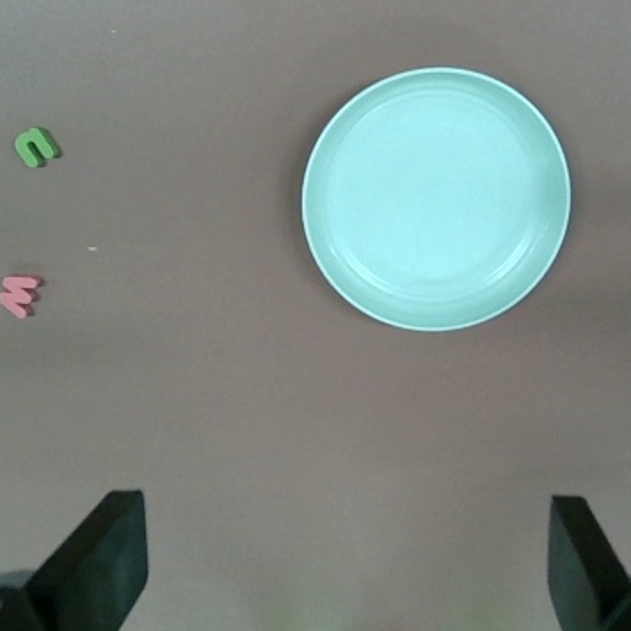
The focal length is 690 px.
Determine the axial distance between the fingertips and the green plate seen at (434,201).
37.2 cm
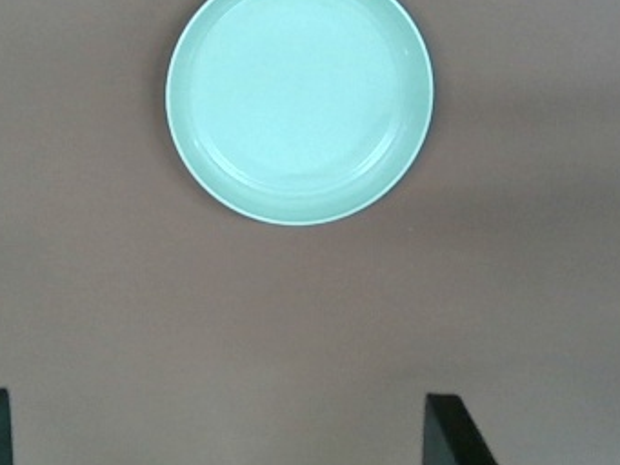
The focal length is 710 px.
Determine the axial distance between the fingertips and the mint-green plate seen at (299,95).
38.7 cm
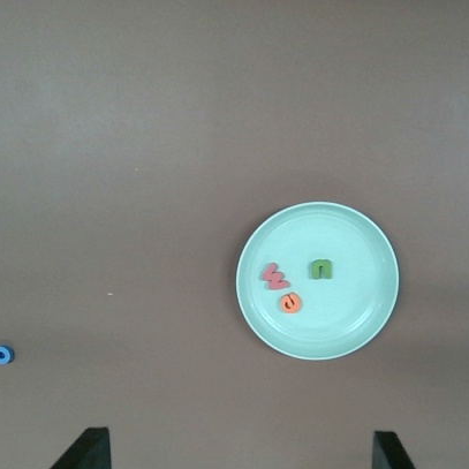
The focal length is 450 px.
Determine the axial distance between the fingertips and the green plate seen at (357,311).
40.5 cm
